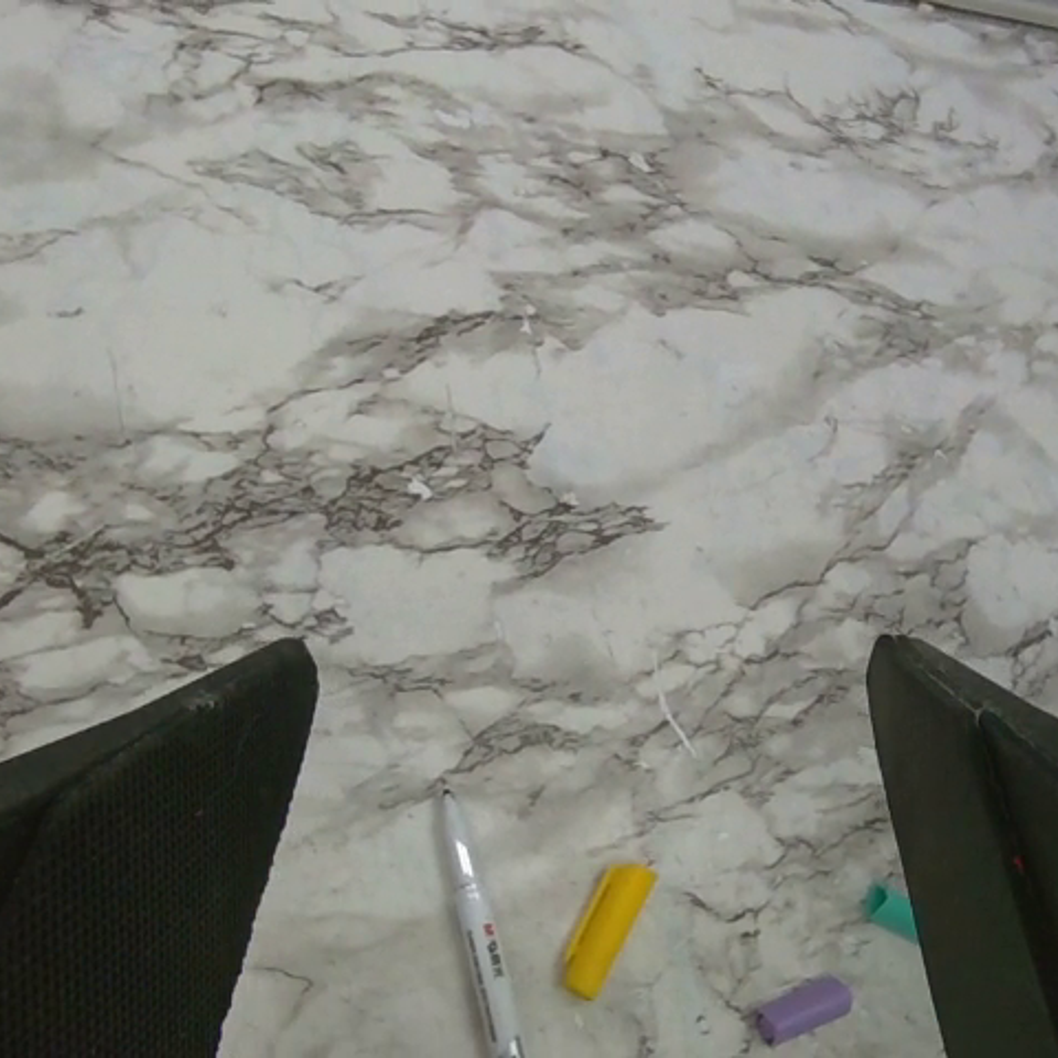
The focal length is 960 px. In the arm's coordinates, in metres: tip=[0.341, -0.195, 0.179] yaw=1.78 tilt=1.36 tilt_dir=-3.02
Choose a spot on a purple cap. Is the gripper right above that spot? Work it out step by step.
Purple cap: pixel (818, 1001)
Going straight down, the gripper lands at: (408, 835)
Gap right in the image ≈ 0.132 m
Gap up in the image ≈ -0.045 m
Image right, in the arm's axes = (cos(yaw), sin(yaw)) = (cos(1.78), sin(1.78)) = (-0.208, 0.978)
Image up, in the arm's axes = (-sin(yaw), cos(yaw)) = (-0.978, -0.208)
Move = gap right × image right + gap up × image up = 0.132 × (-0.208, 0.978) + (-0.045) × (-0.978, -0.208) = (0.017, 0.138) m
Goal = tip + move = (0.341, -0.195) + (0.017, 0.138) = (0.358, -0.057) m
Length of the move = √(0.017² + 0.138²) = 0.139 m
Lined up (within 0.02 m)? 0.139 ≥ 0.02, so no
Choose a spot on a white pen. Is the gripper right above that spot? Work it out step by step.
White pen: pixel (468, 898)
Going straight down, the gripper lands at: (408, 835)
Gap right in the image ≈ 0.018 m
Gap up in the image ≈ -0.017 m
Image right, in the arm's axes = (cos(yaw), sin(yaw)) = (cos(1.78), sin(1.78)) = (-0.208, 0.978)
Image up, in the arm's axes = (-sin(yaw), cos(yaw)) = (-0.978, -0.208)
Move = gap right × image right + gap up × image up = 0.018 × (-0.208, 0.978) + (-0.017) × (-0.978, -0.208) = (0.013, 0.021) m
Goal = tip + move = (0.341, -0.195) + (0.013, 0.021) = (0.354, -0.174) m
Length of the move = √(0.013² + 0.021²) = 0.025 m
Lined up (within 0.02 m)? 0.025 ≥ 0.02, so no
